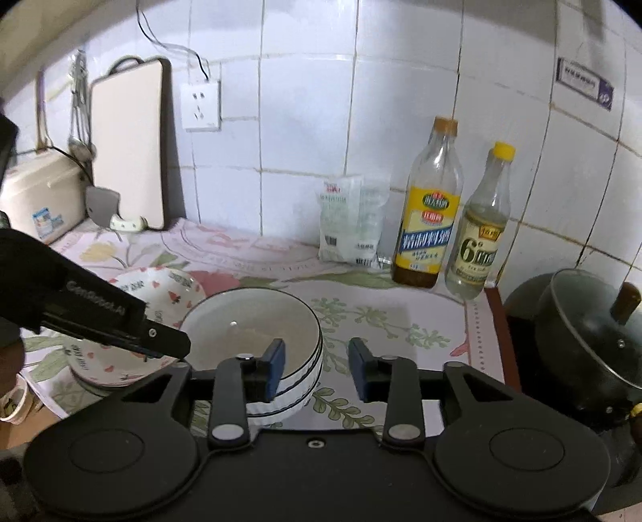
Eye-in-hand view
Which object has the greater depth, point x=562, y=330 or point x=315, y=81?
point x=315, y=81
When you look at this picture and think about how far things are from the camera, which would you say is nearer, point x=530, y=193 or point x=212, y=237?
point x=530, y=193
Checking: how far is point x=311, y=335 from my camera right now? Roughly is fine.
approx. 246 millimeters
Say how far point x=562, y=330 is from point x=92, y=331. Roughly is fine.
approx. 425 millimeters
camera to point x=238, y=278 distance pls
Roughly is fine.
approx. 457 millimeters
